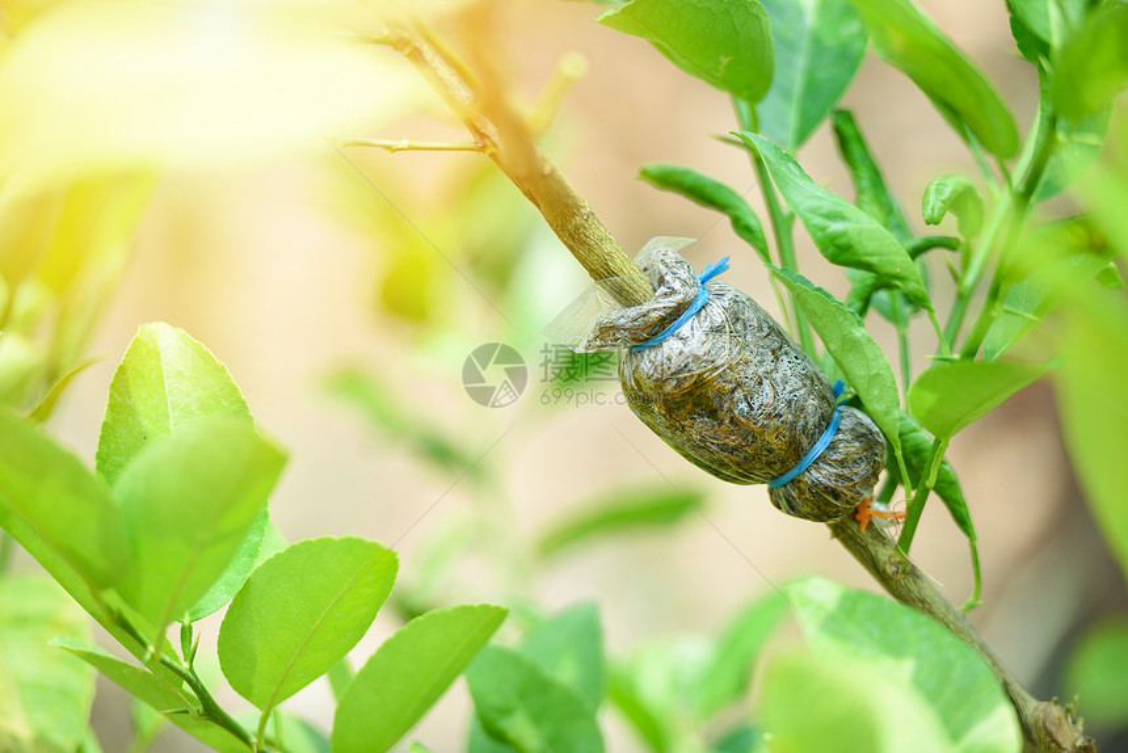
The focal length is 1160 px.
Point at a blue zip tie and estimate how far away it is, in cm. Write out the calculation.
Position in the image: (816, 447)
Edge pixels: (777, 488), (844, 385)
Span in the image = sqrt((844 - 777)**2 + (488 - 385)**2) = 123 px
Physical span ~ 3.4 cm
Depth = focal length * physical span / span in the image = 1160 * 3.4 / 123 = 32.1 cm
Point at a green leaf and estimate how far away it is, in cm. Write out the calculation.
Position in the image: (168, 407)
Edge pixels: (144, 325), (228, 598)
Span in the image = sqrt((228 - 144)**2 + (598 - 325)**2) = 286 px
Physical span ~ 7.7 cm
Depth = focal length * physical span / span in the image = 1160 * 7.7 / 286 = 31.2 cm
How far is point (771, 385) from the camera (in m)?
0.316
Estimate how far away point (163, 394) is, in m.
0.313
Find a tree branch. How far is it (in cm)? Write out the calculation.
Position in the image: (523, 163)
Edge pixels: (403, 26), (644, 302)
Span in the image = sqrt((644 - 403)**2 + (302 - 26)**2) = 366 px
Physical span ~ 9.3 cm
Depth = focal length * physical span / span in the image = 1160 * 9.3 / 366 = 29.5 cm
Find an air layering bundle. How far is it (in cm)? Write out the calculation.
Position in the image: (736, 390)
Edge pixels: (634, 306), (867, 500)
Span in the image = sqrt((867 - 634)**2 + (500 - 306)**2) = 303 px
Physical span ~ 8.3 cm
Depth = focal length * physical span / span in the image = 1160 * 8.3 / 303 = 31.8 cm
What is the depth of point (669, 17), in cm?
30.4
